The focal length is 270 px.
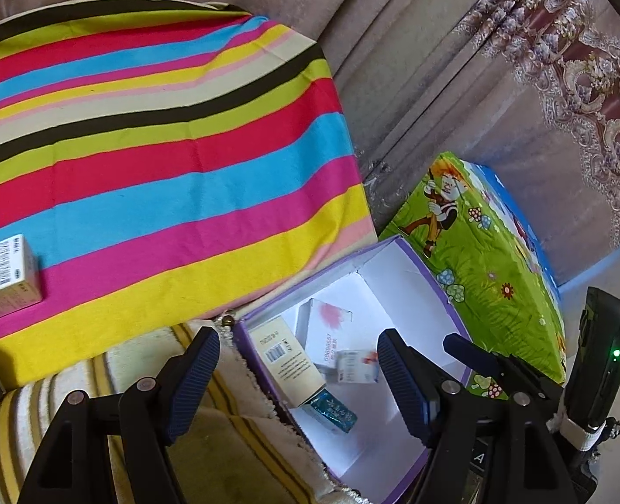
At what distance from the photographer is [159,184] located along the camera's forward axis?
0.781 feet

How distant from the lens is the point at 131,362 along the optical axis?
4.78 inches

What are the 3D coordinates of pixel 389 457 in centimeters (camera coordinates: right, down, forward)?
(9.7, 23.9, 24.2)

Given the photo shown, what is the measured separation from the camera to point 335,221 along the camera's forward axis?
11.34 inches

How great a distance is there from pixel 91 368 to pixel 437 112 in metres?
1.035

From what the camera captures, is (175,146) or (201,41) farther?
(201,41)

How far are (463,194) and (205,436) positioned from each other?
2.077 ft

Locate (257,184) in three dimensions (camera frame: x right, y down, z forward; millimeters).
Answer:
(-60, -77, 300)

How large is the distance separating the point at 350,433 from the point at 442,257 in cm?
47.6

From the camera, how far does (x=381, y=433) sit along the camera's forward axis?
1.005 ft

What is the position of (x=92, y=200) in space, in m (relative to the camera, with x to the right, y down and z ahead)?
(-0.201, -0.050, 0.190)

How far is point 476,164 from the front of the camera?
86.8 cm

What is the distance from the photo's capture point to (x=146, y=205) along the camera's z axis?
219 mm

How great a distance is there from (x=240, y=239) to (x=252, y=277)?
0.135 ft

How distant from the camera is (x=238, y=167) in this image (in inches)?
11.90

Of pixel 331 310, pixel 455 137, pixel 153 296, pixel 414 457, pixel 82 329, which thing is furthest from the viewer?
pixel 455 137

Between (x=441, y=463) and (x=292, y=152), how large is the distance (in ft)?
1.109

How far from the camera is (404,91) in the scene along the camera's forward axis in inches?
31.09

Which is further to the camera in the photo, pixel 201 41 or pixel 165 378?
pixel 201 41

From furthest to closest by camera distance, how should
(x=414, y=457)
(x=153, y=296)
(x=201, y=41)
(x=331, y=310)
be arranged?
(x=201, y=41), (x=331, y=310), (x=414, y=457), (x=153, y=296)

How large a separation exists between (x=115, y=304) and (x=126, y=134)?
8.44 inches

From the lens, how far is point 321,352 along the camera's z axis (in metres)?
0.314
